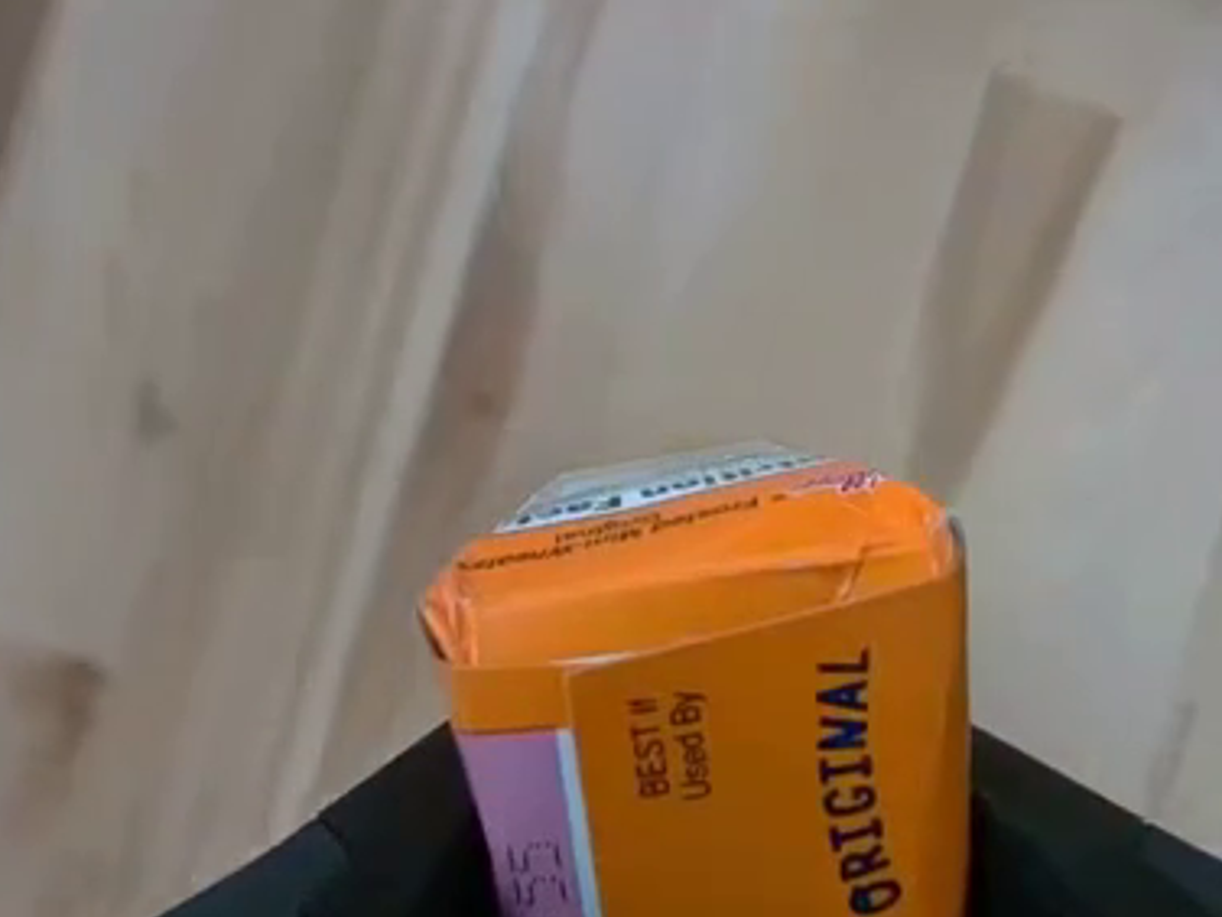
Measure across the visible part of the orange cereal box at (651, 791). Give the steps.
Real size: about 3.5 cm
Endpoints: (471, 793), (965, 789)
Apparent size = sqrt((965 - 471)^2 + (793 - 789)^2) = 494 px
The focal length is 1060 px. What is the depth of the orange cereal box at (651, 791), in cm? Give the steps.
Distance = focal length * real size / apparent size = 1060 * 3.5 / 494 = 7.5 cm
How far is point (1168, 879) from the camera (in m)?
0.066
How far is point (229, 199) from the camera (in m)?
0.204
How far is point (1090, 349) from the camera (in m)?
0.231
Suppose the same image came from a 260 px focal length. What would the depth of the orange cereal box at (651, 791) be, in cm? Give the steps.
Distance = focal length * real size / apparent size = 260 * 3.5 / 494 = 1.8 cm
